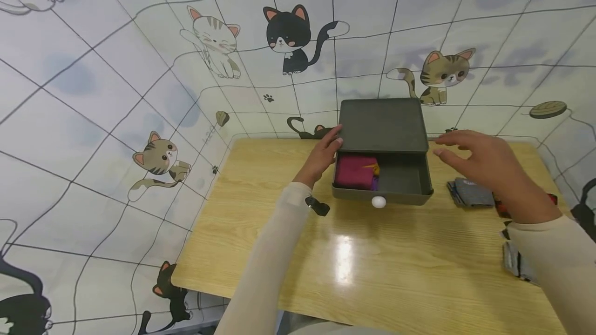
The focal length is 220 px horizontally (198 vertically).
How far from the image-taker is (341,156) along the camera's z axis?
0.54 meters

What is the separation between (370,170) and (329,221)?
222 millimetres

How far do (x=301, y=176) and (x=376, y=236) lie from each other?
0.927ft

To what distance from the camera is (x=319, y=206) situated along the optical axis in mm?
491

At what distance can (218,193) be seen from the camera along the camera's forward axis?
755 mm

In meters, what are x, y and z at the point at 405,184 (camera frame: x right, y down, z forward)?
(0.251, 0.041, 0.498)

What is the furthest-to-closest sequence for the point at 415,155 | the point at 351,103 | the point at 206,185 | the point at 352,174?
the point at 206,185 > the point at 351,103 > the point at 415,155 > the point at 352,174

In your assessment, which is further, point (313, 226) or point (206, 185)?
point (206, 185)

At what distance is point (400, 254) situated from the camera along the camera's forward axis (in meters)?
0.55

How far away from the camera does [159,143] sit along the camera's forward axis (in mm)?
547

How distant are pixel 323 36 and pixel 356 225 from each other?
0.53 m

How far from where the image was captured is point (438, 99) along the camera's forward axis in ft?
2.04

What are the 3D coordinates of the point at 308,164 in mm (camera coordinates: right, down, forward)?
(31, -10, 506)

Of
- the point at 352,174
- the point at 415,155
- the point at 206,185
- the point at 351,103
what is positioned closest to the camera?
the point at 352,174

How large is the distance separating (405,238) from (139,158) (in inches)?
26.66

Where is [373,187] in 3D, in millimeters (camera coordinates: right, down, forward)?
(177, 48, 498)

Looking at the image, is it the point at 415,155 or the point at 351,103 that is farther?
the point at 351,103

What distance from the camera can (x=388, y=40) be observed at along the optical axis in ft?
1.63

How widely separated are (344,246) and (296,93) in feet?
1.61

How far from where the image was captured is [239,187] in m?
0.77

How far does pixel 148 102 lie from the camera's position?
0.51 m

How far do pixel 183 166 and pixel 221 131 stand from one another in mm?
215

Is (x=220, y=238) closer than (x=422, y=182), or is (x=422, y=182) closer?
(x=422, y=182)
